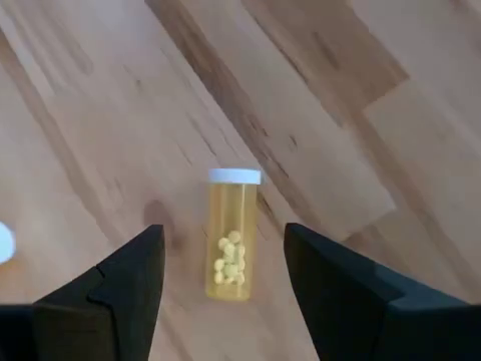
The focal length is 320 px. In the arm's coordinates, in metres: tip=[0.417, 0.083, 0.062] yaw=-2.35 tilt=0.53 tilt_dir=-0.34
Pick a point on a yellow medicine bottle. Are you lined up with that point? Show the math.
Yellow medicine bottle: at (233, 236)
Going straight down, the gripper lands at: (249, 229)
Gap right in the image ≈ -0.007 m
Gap up in the image ≈ -0.003 m
Image right, in the arm's axes = (cos(yaw), sin(yaw)) = (cos(-2.35), sin(-2.35)) = (-0.703, -0.711)
Image up, in the arm's axes = (-sin(yaw), cos(yaw)) = (0.711, -0.703)
Move = gap right × image right + gap up × image up = -0.007 × (-0.703, -0.711) + (-0.003) × (0.711, -0.703) = (0.003, 0.007) m
Goal = tip + move = (0.417, 0.083) + (0.003, 0.007) = (0.420, 0.090) m
Distance to move = √(0.003² + 0.007²) = 0.008 m
Lined up (within 0.02 m)? 0.008 < 0.02, so yes
